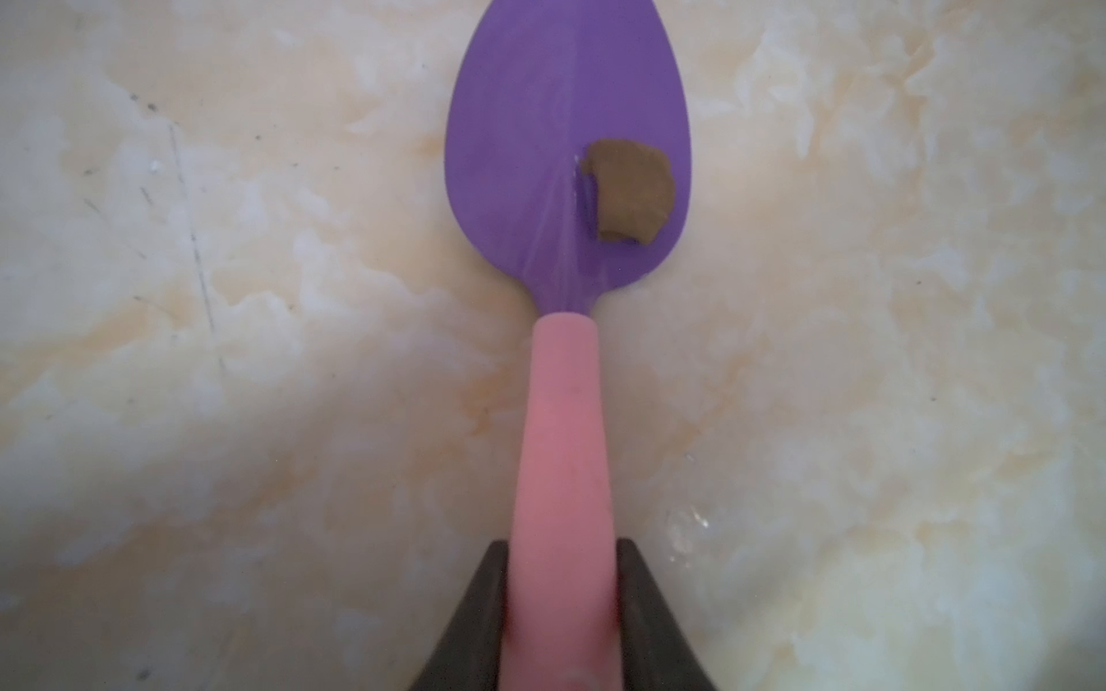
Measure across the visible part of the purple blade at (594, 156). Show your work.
Physical span ≈ 7.2 cm
Opposite edges: (444, 156), (690, 156)
Span in the image = 690 − 444 = 246 px
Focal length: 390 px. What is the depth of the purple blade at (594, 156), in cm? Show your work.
Distance = focal length × physical span / span in the image = 390 × 7.2 / 246 = 11.4 cm
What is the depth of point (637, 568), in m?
0.074
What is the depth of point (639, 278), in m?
0.116
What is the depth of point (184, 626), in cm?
8.9
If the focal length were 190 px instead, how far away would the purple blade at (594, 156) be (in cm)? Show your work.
Distance = focal length × physical span / span in the image = 190 × 7.2 / 246 = 5.6 cm
